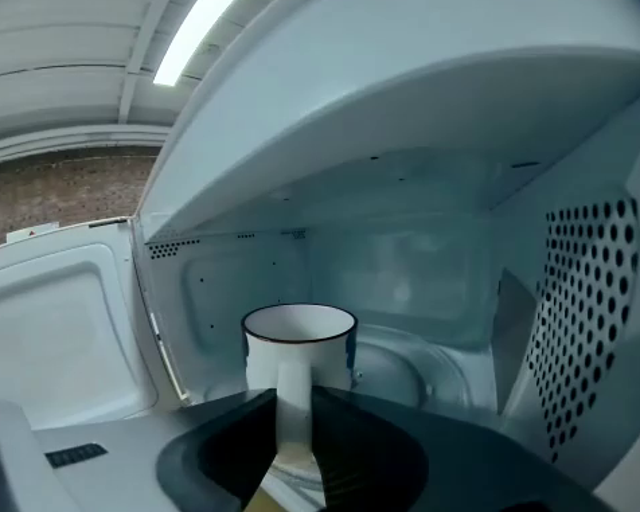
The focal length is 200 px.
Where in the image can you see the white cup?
[300,343]

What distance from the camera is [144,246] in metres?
0.17

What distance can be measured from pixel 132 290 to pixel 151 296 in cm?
2.3

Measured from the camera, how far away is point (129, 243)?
0.17m

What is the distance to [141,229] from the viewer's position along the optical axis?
173 millimetres

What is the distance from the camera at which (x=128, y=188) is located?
6.174 feet

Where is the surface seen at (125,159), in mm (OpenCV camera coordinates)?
(-2353, -1333, 1831)

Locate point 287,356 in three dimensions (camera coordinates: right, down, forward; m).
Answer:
(-0.017, 0.054, 0.099)

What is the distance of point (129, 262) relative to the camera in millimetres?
170

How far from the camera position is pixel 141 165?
6.581 feet

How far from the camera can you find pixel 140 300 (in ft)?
0.59

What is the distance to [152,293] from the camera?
18.6cm
